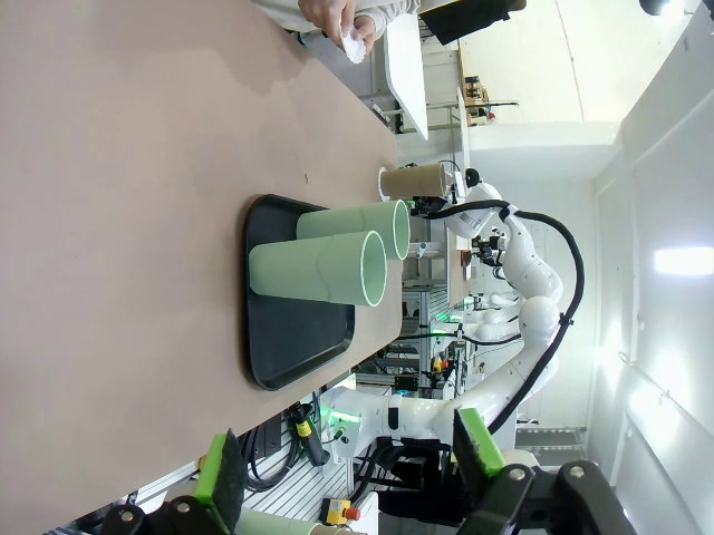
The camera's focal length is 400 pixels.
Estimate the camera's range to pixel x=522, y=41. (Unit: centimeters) Roughly 311.9 cm
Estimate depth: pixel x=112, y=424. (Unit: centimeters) Roughly 29.9 cm
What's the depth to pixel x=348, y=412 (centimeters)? Roughly 96.9 cm
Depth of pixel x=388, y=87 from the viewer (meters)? Roughly 1.167 m
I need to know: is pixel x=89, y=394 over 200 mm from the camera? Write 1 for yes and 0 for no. 1
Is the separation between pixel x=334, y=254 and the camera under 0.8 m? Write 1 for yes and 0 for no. 1
